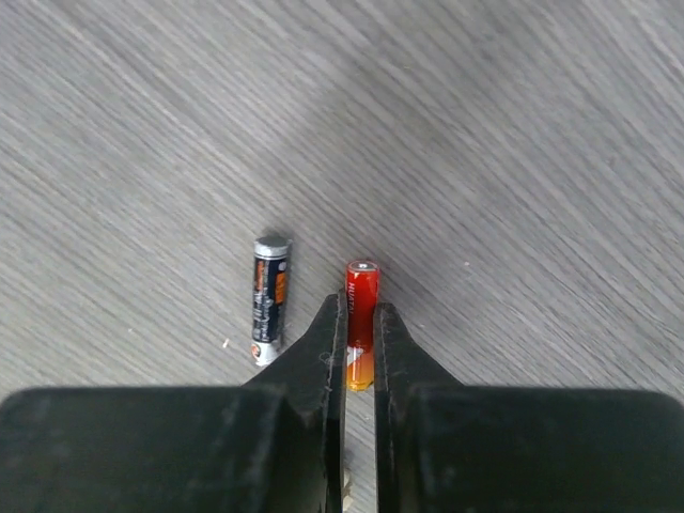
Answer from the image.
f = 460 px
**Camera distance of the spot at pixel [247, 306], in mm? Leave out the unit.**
156

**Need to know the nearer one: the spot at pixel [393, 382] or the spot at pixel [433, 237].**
spot at pixel [393, 382]

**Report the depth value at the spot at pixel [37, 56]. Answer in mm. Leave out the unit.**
134

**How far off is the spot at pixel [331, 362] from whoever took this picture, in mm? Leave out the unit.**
93

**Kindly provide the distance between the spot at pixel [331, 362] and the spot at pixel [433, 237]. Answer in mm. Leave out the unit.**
65

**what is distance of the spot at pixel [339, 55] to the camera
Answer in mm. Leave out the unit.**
127

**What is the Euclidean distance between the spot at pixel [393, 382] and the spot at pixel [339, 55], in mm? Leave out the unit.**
91

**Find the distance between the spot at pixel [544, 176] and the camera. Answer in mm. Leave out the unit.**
134

